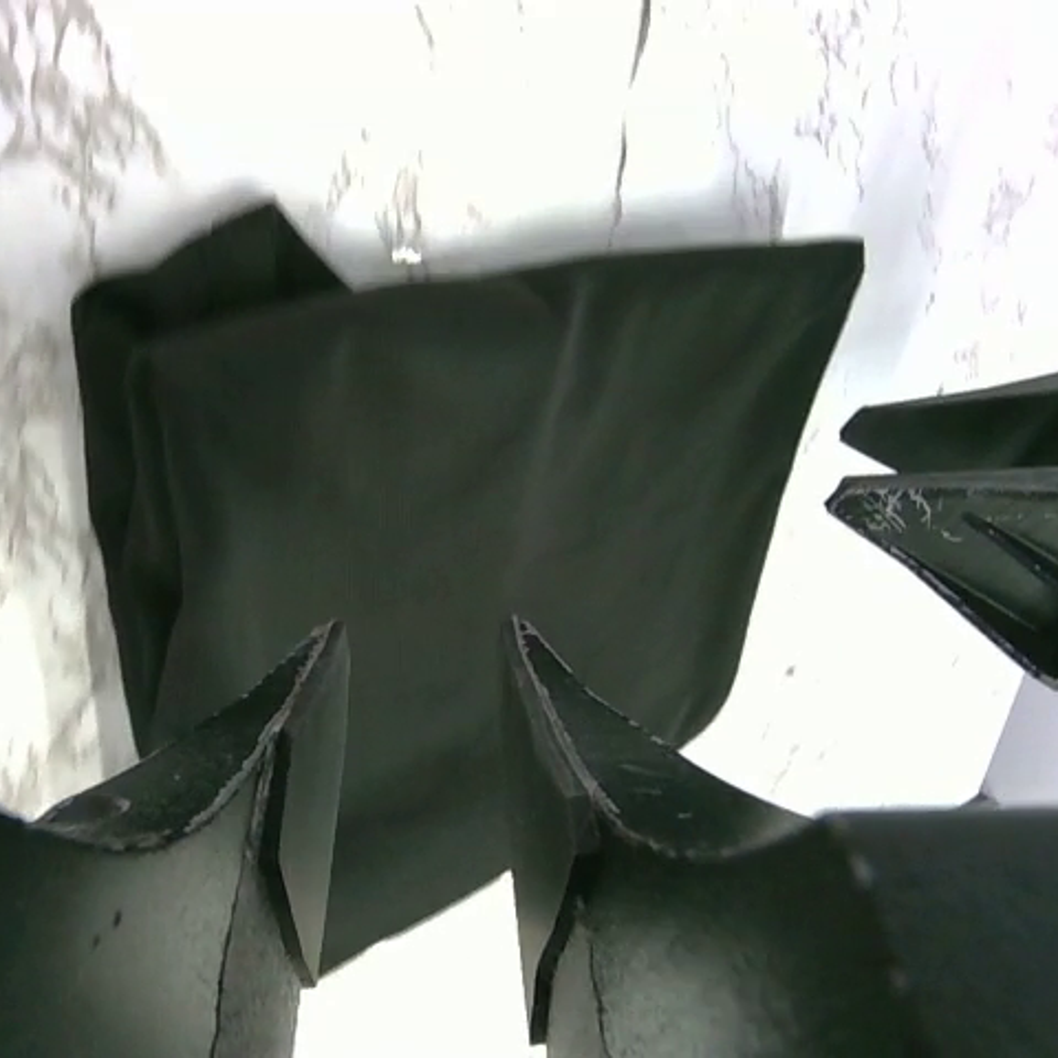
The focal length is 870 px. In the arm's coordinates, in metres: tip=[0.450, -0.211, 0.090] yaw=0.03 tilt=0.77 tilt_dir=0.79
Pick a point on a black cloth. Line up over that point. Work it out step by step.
Black cloth: pixel (417, 463)
Spot straight below the gripper: (266, 536)
Error right in the picture ~ 0.041 m
Error up in the picture ~ 0.010 m
Picture right, in the arm's axes = (cos(yaw), sin(yaw)) = (cos(0.03), sin(0.03)) = (1.000, 0.030)
Picture up, in the arm's axes = (-sin(yaw), cos(yaw)) = (-0.030, 1.000)
Move = error right * picture right + error up * picture up = 0.041 * (1.000, 0.030) + 0.010 * (-0.030, 1.000) = (0.041, 0.011) m
Goal = tip + move = (0.450, -0.211) + (0.041, 0.011) = (0.491, -0.200) m
Distance to move = sqrt(0.041**2 + 0.011**2) = 0.042 m
Lined up before moving (within 0.02 m)? 0.042 >= 0.02, so no
